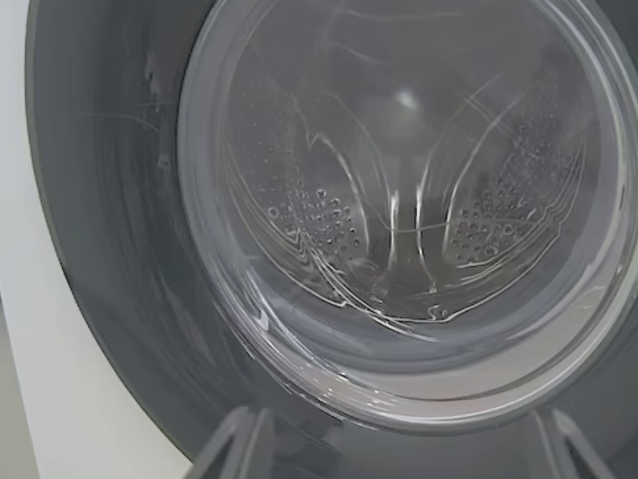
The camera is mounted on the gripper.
- Depth of the spot at (204, 133) from the viewer? No need to be exact.
- Around 459 mm.
- What's the z-distance of the spot at (229, 73) from the camera? No need to be exact.
- Around 440 mm.
- Depth estimate for the spot at (266, 354), please. No need to be exact.
- Around 472 mm.
- Range to the spot at (78, 377)? No need to be exact.
- Around 527 mm.
- 660 mm: is the spot at (180, 298) farther than that from the camera?
- No.
